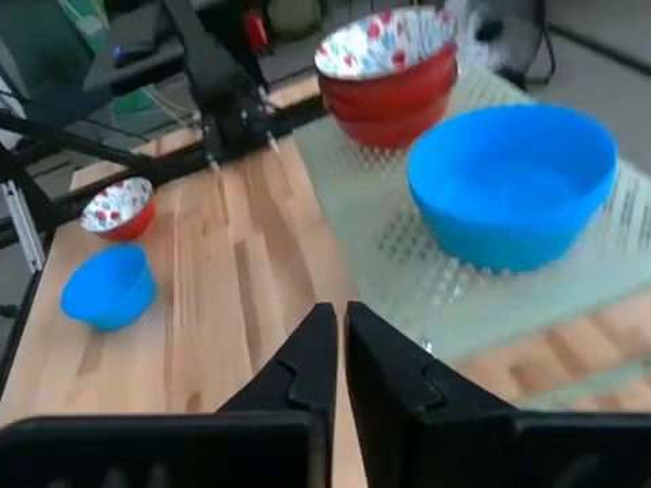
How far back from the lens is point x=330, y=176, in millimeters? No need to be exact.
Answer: 417
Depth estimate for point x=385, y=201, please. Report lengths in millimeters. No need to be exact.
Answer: 371
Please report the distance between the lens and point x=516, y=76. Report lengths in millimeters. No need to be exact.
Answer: 2139
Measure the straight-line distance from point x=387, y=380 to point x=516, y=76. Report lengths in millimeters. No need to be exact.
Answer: 2400
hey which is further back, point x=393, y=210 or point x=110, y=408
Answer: point x=110, y=408
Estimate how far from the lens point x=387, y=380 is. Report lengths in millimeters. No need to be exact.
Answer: 68
